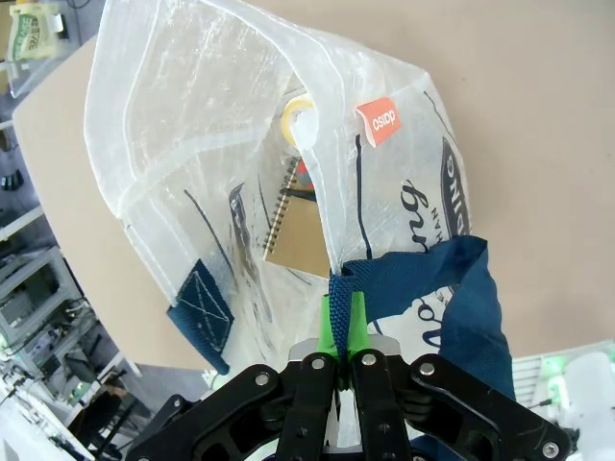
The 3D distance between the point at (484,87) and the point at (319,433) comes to 353mm.
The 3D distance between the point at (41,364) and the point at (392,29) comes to 2515mm.
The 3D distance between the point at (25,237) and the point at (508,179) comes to 2729mm.
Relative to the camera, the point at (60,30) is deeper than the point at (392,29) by 863mm.
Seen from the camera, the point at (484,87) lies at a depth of 306mm.
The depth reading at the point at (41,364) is 1690mm.
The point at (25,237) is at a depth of 1905mm.
